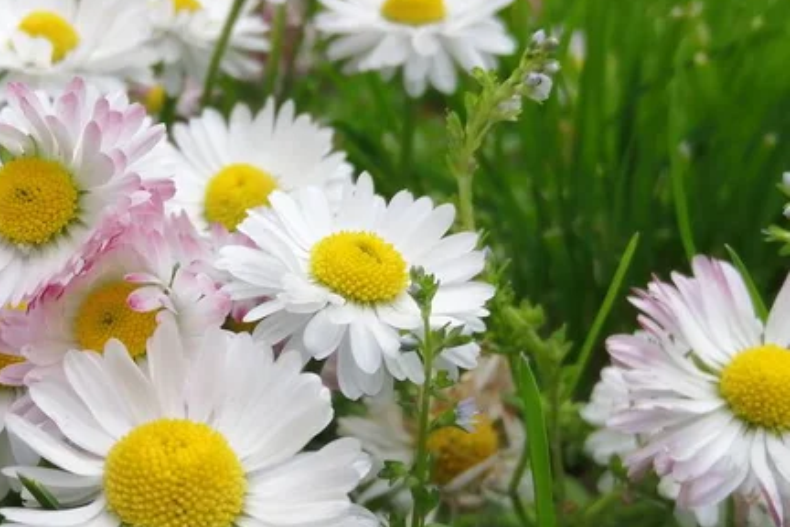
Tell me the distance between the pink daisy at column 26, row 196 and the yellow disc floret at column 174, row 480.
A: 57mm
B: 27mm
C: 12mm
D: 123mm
B: 27mm

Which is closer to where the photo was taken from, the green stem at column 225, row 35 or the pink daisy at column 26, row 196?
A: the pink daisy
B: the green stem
A: the pink daisy

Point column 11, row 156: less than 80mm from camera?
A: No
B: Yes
A: No

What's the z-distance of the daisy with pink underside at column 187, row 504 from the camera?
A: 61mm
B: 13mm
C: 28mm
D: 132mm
D: 132mm

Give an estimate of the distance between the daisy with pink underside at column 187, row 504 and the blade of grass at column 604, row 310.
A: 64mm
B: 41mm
B: 41mm

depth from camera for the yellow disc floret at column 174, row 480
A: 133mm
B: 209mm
A: 133mm

